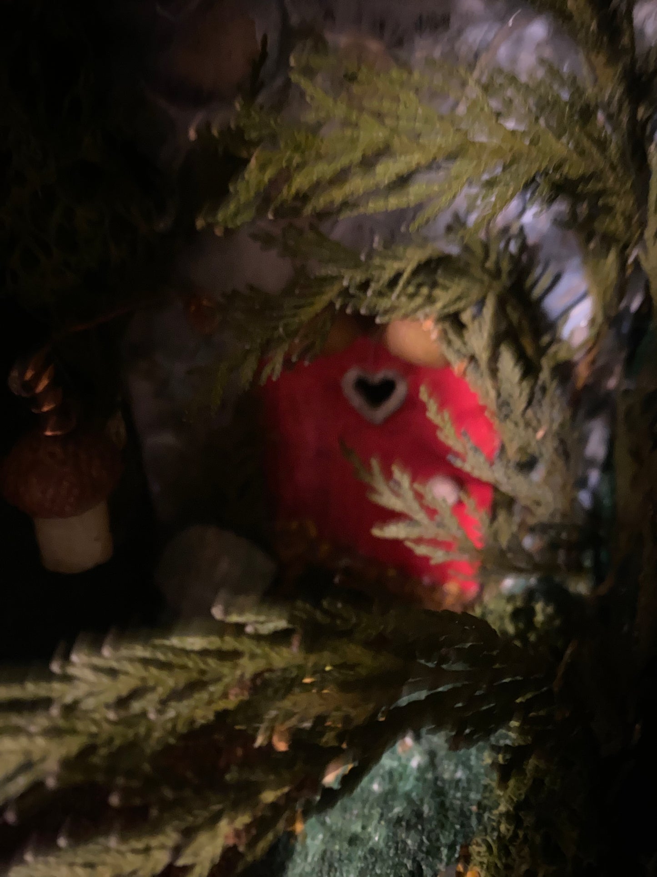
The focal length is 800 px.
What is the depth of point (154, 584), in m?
0.268
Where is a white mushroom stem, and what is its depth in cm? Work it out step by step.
Location: (75, 540)
Endpoints: (39, 551), (109, 529)
Apparent size = sqrt((109 - 39)**2 + (551 - 529)**2) = 73 px
True size ~ 2.1 cm
Distance from the camera = focal length * true size / apparent size = 800 * 2.1 / 73 = 23.0 cm
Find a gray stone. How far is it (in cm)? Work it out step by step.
Location: (213, 573)
Endpoints: (156, 572), (273, 575)
Apparent size = sqrt((273 - 156)**2 + (575 - 572)**2) = 117 px
True size ~ 3.8 cm
Distance from the camera = focal length * true size / apparent size = 800 * 3.8 / 117 = 26.0 cm
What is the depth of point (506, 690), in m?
0.158
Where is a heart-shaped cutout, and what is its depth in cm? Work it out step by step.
Location: (374, 393)
Endpoints: (342, 384), (403, 400)
Apparent size = sqrt((403 - 342)**2 + (400 - 384)**2) = 63 px
True size ~ 2.0 cm
Distance from the camera = focal length * true size / apparent size = 800 * 2.0 / 63 = 25.4 cm
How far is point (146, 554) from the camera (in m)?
0.273
